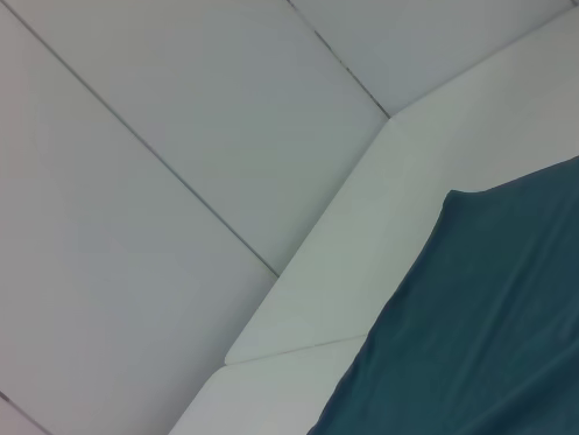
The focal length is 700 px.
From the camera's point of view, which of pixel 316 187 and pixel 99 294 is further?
pixel 316 187

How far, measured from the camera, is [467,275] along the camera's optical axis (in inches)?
25.42

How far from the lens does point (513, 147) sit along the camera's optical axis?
2.613 ft

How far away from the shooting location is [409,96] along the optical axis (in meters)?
1.264

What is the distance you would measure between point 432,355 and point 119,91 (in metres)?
0.690

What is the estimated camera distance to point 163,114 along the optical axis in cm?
110.3

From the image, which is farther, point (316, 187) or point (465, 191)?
point (316, 187)

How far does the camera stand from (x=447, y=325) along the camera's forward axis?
60.6 centimetres

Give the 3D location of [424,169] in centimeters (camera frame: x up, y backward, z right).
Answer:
(6.5, -96.0, 18.3)

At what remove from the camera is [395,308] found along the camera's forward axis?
2.282 feet

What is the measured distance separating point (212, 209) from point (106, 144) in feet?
0.609

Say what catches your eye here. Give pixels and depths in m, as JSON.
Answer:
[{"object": "shirt", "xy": [512, 364], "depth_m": 0.504}]

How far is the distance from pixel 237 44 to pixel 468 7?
1.243 ft

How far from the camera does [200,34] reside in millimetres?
1174

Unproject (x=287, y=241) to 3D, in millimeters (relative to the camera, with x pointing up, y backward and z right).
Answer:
(-40, -1149, -4)

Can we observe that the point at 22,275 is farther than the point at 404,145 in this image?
No

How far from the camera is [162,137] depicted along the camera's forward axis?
43.00 inches

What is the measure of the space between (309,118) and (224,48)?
187mm
